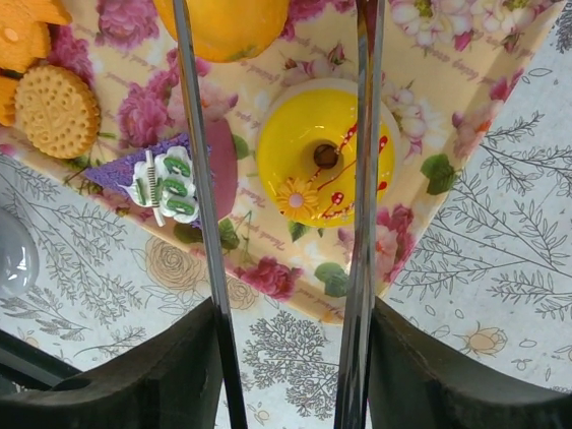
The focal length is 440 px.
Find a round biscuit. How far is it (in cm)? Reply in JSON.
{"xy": [57, 97], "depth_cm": 23.1}
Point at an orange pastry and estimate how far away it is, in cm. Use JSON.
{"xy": [221, 20], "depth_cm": 18.2}
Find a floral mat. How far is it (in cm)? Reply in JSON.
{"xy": [460, 92], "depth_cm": 20.1}
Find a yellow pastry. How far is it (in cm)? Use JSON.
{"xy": [325, 152], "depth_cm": 20.1}
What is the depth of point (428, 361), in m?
0.087
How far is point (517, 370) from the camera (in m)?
0.241
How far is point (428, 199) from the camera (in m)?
0.211
